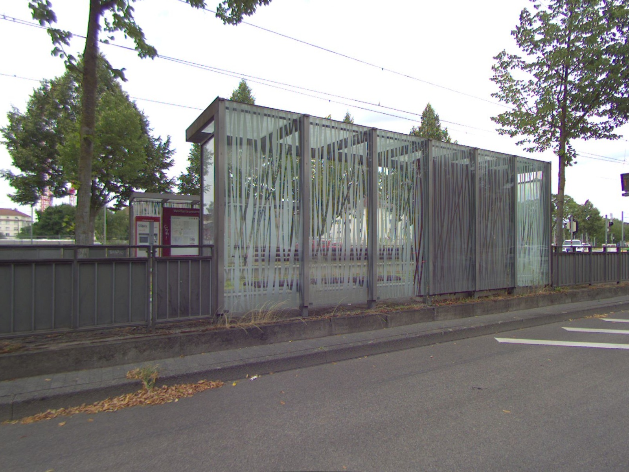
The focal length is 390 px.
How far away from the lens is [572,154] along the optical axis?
950 centimetres

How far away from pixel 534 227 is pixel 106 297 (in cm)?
811

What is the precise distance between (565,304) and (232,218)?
686cm

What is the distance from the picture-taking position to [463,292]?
23.7ft

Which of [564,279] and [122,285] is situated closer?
[122,285]

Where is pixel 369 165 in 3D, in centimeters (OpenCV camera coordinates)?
(84, -104, 594)

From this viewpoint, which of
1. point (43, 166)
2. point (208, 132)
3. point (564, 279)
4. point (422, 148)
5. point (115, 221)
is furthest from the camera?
point (115, 221)

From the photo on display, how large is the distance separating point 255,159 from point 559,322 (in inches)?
233

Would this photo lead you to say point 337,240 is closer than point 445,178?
Yes

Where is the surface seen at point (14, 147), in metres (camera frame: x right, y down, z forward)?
(-17.42, -4.92, 22.59)

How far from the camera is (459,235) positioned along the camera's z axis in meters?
7.10

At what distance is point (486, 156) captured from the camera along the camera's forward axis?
7717 millimetres

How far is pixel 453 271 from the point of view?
6981 mm

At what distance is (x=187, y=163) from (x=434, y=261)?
23655mm

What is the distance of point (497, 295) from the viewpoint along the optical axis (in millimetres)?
7292

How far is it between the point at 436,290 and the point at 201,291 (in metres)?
4.18

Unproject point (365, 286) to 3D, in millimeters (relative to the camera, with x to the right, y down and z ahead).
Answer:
(807, 775, 6113)

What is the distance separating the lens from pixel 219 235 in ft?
15.6

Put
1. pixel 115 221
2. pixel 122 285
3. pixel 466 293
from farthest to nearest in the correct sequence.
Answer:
pixel 115 221, pixel 466 293, pixel 122 285

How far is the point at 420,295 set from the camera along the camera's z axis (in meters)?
6.59

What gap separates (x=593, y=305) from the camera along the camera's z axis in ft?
26.0

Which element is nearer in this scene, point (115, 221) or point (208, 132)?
point (208, 132)

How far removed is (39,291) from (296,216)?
9.83ft
